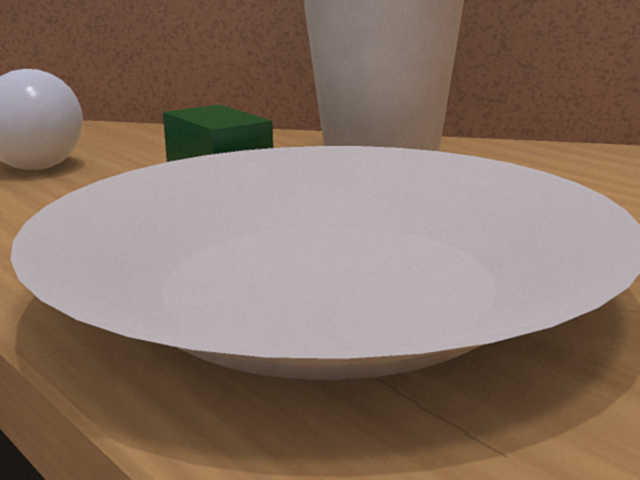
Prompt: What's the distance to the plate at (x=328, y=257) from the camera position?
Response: About 24.9 cm from the camera.

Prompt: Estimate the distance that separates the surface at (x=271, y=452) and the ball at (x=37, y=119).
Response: It's about 22.5 cm.

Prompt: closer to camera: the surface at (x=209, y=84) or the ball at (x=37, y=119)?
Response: the ball at (x=37, y=119)

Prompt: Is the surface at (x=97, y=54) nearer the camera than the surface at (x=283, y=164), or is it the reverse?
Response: Should be the surface at (x=283, y=164).

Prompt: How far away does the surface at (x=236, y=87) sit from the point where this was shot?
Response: The depth is 43.4 cm.

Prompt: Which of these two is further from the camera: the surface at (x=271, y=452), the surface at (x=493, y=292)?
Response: The more distant is the surface at (x=493, y=292).

